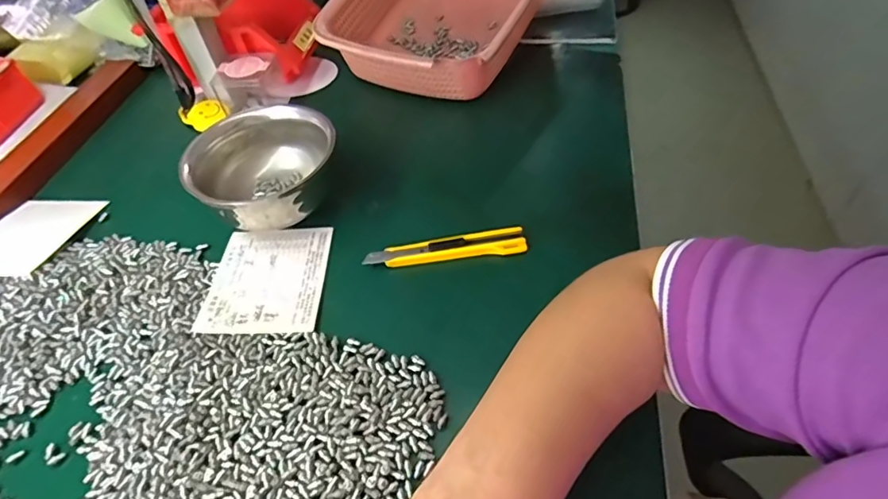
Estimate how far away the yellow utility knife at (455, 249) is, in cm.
40.8
